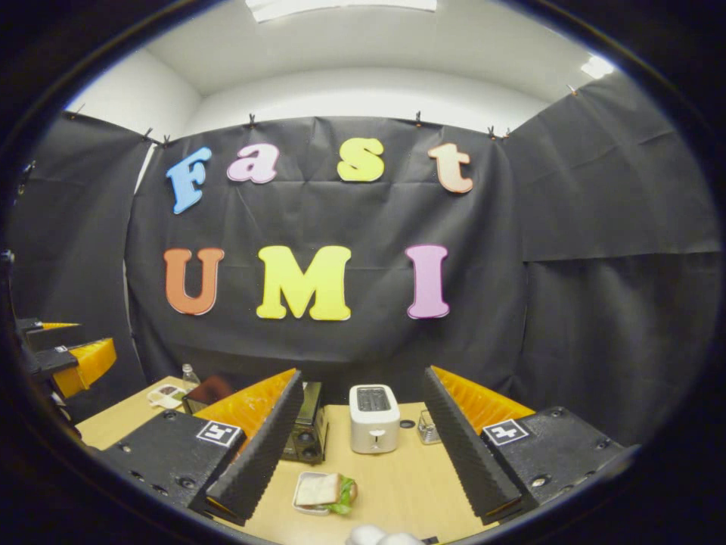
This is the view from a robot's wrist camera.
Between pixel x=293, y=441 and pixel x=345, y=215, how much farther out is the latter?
49 cm.
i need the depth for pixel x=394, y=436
46 cm.
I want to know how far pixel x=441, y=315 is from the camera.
84 cm.
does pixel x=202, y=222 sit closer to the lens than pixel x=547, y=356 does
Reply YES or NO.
NO.
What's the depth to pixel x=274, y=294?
84 cm.
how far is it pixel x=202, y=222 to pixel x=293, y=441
93 cm.
